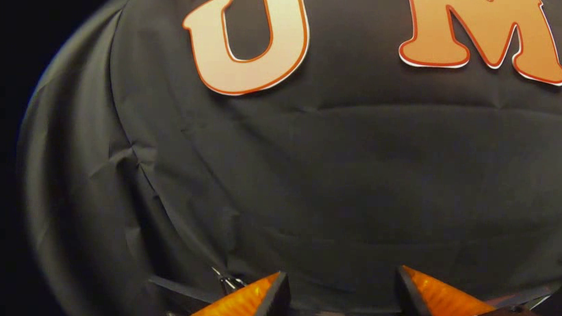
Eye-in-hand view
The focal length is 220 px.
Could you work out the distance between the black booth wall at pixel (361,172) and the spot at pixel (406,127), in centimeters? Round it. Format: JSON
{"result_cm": 13}
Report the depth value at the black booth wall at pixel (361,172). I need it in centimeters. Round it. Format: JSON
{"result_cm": 40}
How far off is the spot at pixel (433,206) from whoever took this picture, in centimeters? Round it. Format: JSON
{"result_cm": 36}
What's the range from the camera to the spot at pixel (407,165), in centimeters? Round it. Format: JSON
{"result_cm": 35}
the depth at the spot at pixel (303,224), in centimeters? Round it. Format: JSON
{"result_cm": 52}
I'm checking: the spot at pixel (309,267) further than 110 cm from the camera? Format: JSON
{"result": false}
